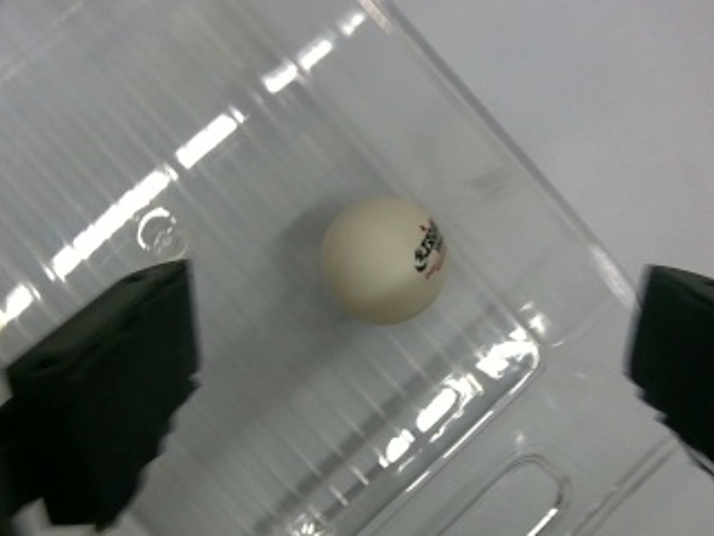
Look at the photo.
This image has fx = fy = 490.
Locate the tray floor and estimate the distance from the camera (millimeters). 121,135, 173 millimetres
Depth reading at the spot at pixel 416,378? Depth: 180 millimetres.
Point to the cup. I can't find the cup in this picture.
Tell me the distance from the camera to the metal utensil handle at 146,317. I don't see any metal utensil handle in this image.
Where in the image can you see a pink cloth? I don't see any pink cloth in this image.
